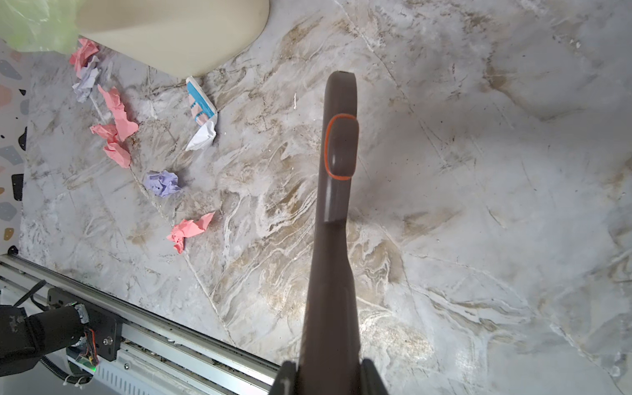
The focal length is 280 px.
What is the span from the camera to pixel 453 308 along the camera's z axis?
0.268 metres

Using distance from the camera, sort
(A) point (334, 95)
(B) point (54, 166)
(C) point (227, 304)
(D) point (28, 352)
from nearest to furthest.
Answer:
(A) point (334, 95) → (C) point (227, 304) → (D) point (28, 352) → (B) point (54, 166)

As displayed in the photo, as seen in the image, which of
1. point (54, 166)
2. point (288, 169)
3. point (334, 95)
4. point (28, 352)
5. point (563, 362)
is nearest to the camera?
point (334, 95)

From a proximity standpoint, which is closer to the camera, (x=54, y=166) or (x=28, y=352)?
(x=28, y=352)

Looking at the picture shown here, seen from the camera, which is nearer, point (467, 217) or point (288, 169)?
point (467, 217)

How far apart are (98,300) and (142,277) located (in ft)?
0.371

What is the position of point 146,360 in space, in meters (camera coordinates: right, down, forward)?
(-0.265, 0.240, 0.440)

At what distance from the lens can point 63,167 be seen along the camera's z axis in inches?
21.67

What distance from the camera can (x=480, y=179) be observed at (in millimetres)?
266

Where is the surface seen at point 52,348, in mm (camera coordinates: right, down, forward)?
(-413, 222, 446)

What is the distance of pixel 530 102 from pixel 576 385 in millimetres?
236

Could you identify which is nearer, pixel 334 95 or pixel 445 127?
pixel 334 95

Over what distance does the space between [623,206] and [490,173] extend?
100 millimetres

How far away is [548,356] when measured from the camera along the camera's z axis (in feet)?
0.769

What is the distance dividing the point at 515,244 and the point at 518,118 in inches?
4.32

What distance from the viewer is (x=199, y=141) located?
0.397m

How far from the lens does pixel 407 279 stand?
0.288m

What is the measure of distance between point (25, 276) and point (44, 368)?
178 millimetres

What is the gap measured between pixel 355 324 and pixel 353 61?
29.7 cm

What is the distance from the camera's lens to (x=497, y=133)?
26.3 cm

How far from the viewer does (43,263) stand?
57.0 cm

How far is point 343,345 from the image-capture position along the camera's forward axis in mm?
86

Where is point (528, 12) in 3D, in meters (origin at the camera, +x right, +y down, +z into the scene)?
(0.196, -0.158, 0.259)
